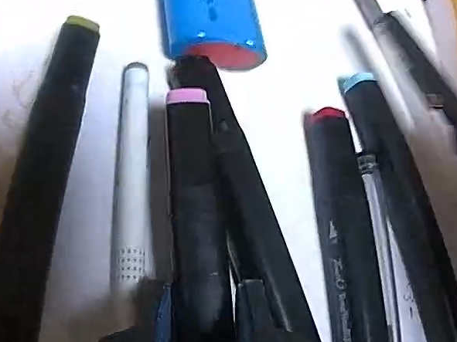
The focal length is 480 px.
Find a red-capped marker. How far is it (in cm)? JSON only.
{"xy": [346, 237], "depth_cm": 15.1}
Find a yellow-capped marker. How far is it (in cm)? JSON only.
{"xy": [40, 198], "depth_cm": 11.4}
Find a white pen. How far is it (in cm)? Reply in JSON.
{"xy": [133, 175], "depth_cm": 13.5}
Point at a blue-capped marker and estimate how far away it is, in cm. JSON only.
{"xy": [404, 229], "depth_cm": 16.9}
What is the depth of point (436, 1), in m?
0.255
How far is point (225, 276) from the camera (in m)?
0.120
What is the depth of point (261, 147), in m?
0.163
